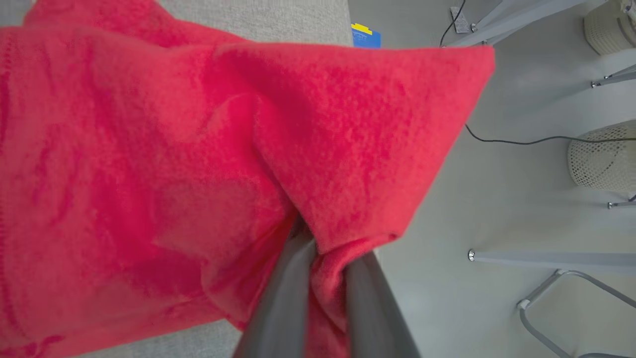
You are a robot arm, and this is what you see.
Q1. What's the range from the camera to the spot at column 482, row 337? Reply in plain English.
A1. The camera is 1063 millimetres from the spot at column 482, row 337.

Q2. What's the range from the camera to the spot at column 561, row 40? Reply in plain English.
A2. The camera is 1256 millimetres from the spot at column 561, row 40.

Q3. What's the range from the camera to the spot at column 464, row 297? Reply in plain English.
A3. The camera is 932 millimetres from the spot at column 464, row 297.

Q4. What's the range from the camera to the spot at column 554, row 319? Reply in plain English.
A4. The camera is 1215 millimetres from the spot at column 554, row 319.

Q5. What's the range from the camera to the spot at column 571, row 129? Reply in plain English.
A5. The camera is 1244 millimetres from the spot at column 571, row 129.

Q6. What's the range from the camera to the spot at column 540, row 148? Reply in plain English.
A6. The camera is 1150 millimetres from the spot at column 540, row 148.

